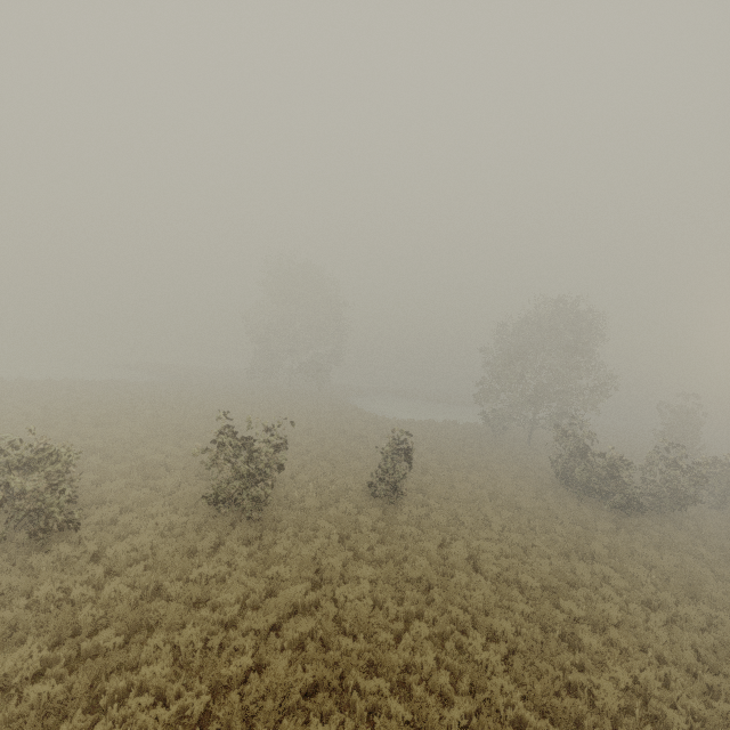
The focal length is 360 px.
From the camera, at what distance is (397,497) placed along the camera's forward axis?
56.6ft

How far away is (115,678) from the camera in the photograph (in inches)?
270

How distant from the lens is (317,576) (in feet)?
36.2

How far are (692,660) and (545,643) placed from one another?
3.91 m

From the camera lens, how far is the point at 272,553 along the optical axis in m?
10.8

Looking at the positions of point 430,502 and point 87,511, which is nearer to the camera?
point 87,511

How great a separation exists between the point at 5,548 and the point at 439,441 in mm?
26552

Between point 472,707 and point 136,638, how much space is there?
7.12 metres

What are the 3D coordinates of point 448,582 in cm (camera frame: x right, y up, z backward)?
(262, -679, -1141)

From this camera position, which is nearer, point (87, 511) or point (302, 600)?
point (302, 600)

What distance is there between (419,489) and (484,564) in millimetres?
6897

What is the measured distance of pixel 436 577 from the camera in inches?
446

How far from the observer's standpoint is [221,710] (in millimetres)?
6137

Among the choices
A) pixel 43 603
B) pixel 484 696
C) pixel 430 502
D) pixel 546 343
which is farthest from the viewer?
pixel 546 343

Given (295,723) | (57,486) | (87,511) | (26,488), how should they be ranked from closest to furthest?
(295,723)
(26,488)
(57,486)
(87,511)

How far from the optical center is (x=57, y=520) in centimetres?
1037

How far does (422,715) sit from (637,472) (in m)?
32.0

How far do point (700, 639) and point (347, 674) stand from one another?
33.8 feet

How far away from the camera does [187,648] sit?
25.2ft

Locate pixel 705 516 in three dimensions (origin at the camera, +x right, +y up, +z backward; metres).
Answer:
(20.90, -9.28, -22.41)

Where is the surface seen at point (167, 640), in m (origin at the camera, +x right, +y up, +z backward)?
(-4.22, -5.87, -7.78)

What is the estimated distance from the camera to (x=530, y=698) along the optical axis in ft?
25.5
